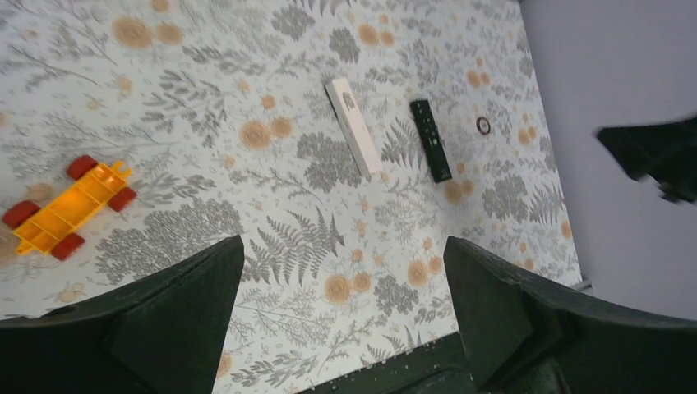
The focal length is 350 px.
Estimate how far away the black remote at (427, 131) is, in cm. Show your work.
Actual size ~ 14.9 cm
Edges: (418, 100), (443, 180)
Size in pixels = sqrt((443 - 418)**2 + (180 - 100)**2) = 84 px
Distance = focal length * actual size / size in pixels = 350 * 14.9 / 84 = 62.1 cm
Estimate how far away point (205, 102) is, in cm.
44.6
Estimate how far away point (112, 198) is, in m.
0.355
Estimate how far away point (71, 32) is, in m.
0.384
